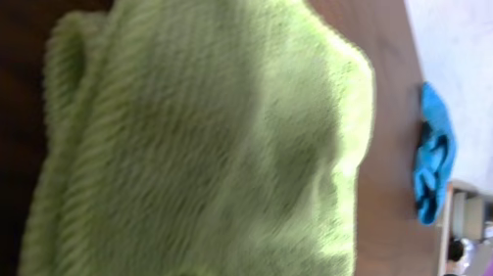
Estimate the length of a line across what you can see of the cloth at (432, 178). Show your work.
Real span ≈ 20.8 cm
Endpoints: (427, 224), (441, 100)
Span in the image = √((441 − 427)² + (224 − 100)²) = 125 px
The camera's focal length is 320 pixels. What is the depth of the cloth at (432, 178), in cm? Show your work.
Depth = focal length × real span ÷ span in the image = 320 × 20.8 ÷ 125 = 53.2 cm
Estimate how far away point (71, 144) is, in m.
0.073
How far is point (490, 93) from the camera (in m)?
0.577
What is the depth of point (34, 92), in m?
0.074
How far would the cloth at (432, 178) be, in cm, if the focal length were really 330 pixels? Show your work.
Depth = focal length × real span ÷ span in the image = 330 × 20.8 ÷ 125 = 54.9 cm
